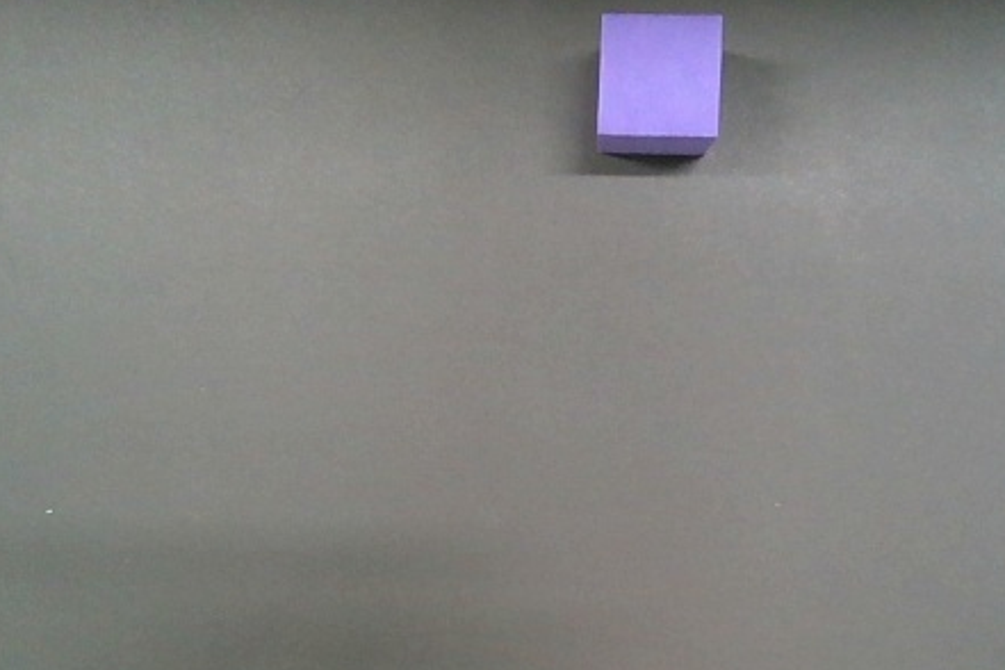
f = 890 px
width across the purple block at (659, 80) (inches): 2.3
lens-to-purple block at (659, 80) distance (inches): 17.5
